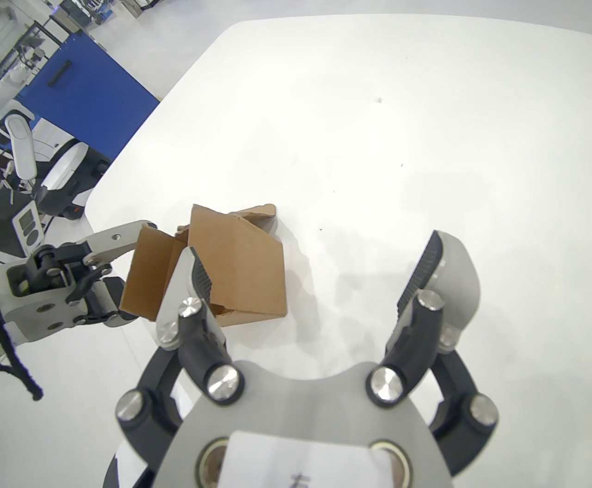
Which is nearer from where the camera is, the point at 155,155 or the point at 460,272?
the point at 460,272

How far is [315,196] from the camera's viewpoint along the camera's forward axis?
266 mm

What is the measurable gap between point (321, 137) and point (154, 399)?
0.991 ft

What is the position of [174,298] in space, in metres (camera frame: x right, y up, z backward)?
(-0.052, -0.026, -0.086)

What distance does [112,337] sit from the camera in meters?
1.191

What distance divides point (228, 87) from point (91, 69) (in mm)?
1062

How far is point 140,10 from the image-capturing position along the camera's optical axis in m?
4.080

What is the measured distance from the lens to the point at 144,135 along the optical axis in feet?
1.602

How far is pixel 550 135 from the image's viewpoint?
201 millimetres

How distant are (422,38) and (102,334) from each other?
1.881 m

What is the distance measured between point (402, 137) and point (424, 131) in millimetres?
24

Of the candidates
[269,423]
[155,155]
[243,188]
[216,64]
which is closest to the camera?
[269,423]

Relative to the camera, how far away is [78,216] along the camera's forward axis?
6.565 ft

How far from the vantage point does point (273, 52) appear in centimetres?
42.3

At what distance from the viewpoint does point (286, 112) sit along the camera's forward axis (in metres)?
0.340

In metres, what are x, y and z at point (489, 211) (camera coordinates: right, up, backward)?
(0.163, 0.020, -0.198)

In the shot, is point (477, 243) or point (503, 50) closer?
point (477, 243)
